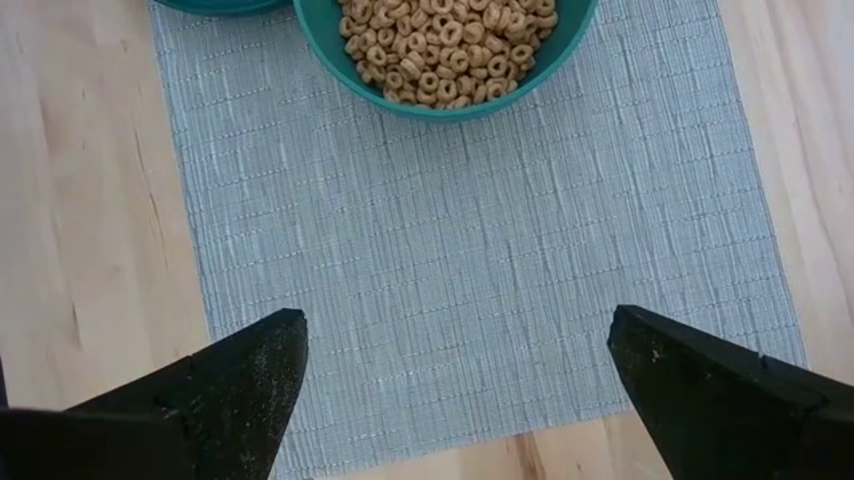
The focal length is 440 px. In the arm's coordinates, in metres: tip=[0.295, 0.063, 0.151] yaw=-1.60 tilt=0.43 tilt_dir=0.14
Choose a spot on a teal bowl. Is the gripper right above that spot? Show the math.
Teal bowl: pixel (562, 46)
Where the gripper would land: (460, 290)
Error right in the image ~ 0.050 m
Error up in the image ~ 0.124 m
Image right, in the arm's axes = (cos(yaw), sin(yaw)) = (cos(-1.60), sin(-1.60)) = (-0.029, -1.000)
Image up, in the arm's axes = (-sin(yaw), cos(yaw)) = (1.000, -0.029)
Move = error right * image right + error up * image up = 0.050 * (-0.029, -1.000) + 0.124 * (1.000, -0.029) = (0.123, -0.054) m
New position = tip + move = (0.295, 0.063) + (0.123, -0.054) = (0.418, 0.009) m
Length of the move = sqrt(0.123**2 + (-0.054)**2) = 0.134 m
Lined up (within 0.02 m)? 0.134 >= 0.02, so no
